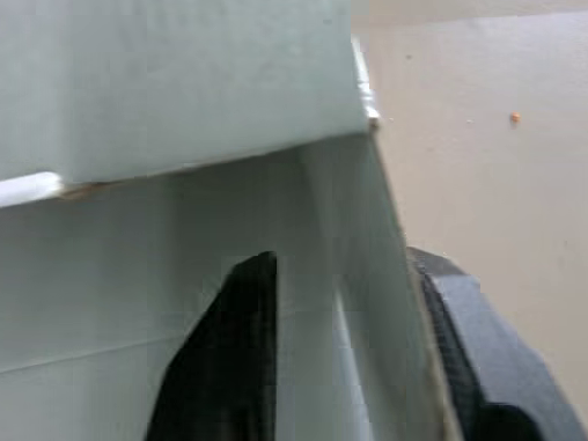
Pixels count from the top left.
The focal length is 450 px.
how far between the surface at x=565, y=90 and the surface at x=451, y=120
The distance is about 4.3 cm.
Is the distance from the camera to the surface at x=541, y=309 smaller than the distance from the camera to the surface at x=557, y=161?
yes
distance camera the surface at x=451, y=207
The depth is 13.7 cm.
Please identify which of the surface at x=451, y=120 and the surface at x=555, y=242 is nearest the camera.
The nearer one is the surface at x=555, y=242.
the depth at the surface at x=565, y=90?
The depth is 15.6 cm.
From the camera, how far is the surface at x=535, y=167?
Roughly 14.3 cm.
